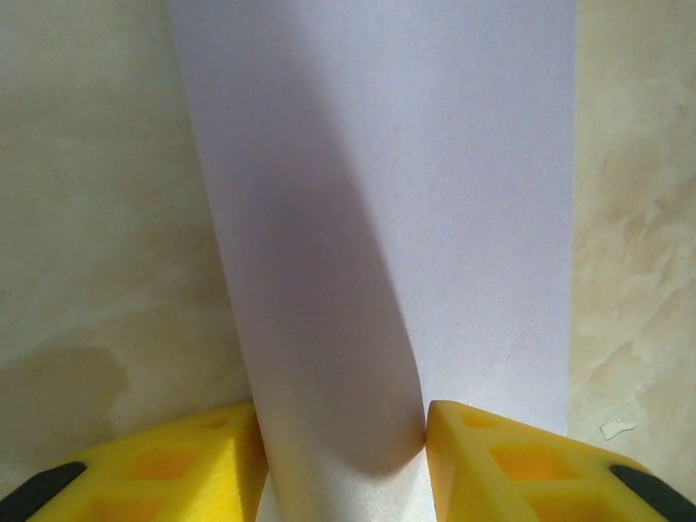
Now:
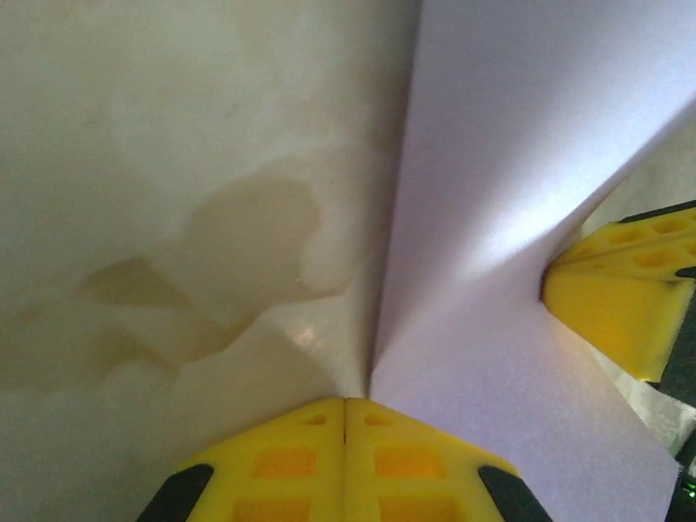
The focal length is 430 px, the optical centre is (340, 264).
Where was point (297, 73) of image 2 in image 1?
[73, 254]
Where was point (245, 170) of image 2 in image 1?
[24, 346]
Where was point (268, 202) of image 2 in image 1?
[55, 370]
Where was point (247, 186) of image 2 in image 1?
[28, 359]
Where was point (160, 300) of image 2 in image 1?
out of view
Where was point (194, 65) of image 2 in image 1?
out of view
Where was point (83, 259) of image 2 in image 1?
out of view
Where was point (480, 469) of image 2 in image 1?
on the gripper
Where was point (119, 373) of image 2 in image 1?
out of view
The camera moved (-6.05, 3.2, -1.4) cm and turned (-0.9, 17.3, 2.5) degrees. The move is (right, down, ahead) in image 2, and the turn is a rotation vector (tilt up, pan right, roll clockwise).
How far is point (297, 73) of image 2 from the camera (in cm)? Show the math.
Same point in image 1: (73, 254)
Lens distortion: small
Corrected for the turn = (73, 254) rotated by (0.9, -17.3, -2.5) degrees = (-158, 262)
Parallax in x = -158 - 297 = -455 px
Pixels from centre = -158 - 340 = -498 px
Depth = (focal length · move right - pixels from centre · move ahead) / parallax = (430 · (-6.05) - (-498) · (-1.4)) / (-455) = (-2601.5 - 697.2) / (-455) = -3298.7 / (-455) = 7.2 cm
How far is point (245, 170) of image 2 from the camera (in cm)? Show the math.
Same point in image 1: (24, 346)
Lens distortion: small
Corrected for the turn = (24, 346) rotated by (0.9, -17.3, -2.5) degrees = (-235, 389)
Parallax in x = -235 - 245 = -480 px
Pixels from centre = -235 - 340 = -575 px
Depth = (focal length · move right - pixels from centre · move ahead) / parallax = (430 · (-6.05) - (-575) · (-1.4)) / (-480) = (-2601.5 - 805) / (-480) = -3406.5 / (-480) = 7.1 cm
